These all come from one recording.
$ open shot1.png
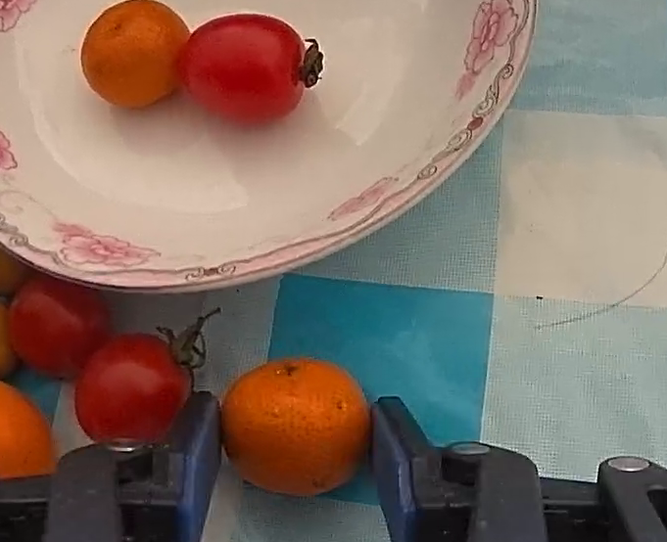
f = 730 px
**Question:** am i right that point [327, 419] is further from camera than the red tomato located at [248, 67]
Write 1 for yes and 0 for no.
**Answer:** 0

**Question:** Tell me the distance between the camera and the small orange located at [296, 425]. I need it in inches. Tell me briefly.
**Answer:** 5.2 inches from the camera.

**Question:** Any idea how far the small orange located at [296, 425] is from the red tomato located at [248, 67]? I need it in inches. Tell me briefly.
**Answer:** Roughly 3.9 inches in a straight line.

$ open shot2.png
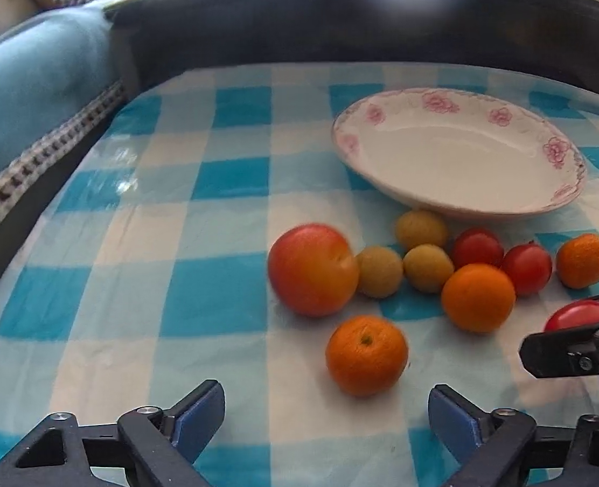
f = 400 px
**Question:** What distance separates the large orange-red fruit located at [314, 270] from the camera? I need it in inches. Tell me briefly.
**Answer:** Looks like 6.9 inches.

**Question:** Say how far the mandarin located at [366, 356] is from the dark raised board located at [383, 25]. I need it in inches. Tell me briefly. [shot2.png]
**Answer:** 13.1 inches

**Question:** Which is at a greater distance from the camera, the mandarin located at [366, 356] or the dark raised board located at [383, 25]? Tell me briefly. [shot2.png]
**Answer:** I'd go with the dark raised board.

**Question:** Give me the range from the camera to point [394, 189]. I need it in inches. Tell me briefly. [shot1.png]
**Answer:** Estimated at 6.5 inches.

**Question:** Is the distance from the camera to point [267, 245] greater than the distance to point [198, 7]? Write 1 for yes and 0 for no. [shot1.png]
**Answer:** 0

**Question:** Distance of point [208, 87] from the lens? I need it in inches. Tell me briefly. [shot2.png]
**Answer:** It's 14.8 inches away.

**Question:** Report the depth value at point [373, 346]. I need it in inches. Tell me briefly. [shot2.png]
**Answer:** Looks like 6.0 inches.

